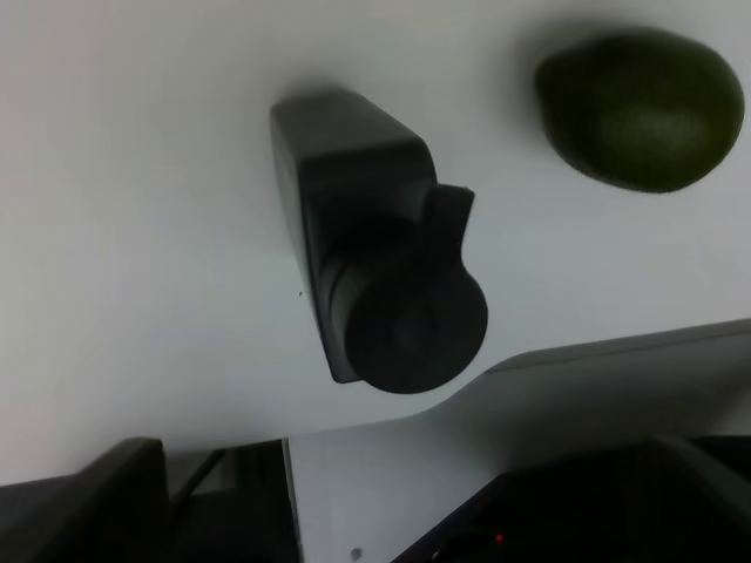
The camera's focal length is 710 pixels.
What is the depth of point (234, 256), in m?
0.29
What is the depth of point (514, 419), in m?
0.38
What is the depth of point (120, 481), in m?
0.10
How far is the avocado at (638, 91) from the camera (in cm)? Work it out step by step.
Actual span ≈ 6.0 cm
Edges: (626, 29), (659, 192)
Span in pixels = √((659 - 626)² + (192 - 29)²) = 166 px
Depth = focal length × actual span / span in pixels = 710 × 6.0 / 166 = 25.7 cm
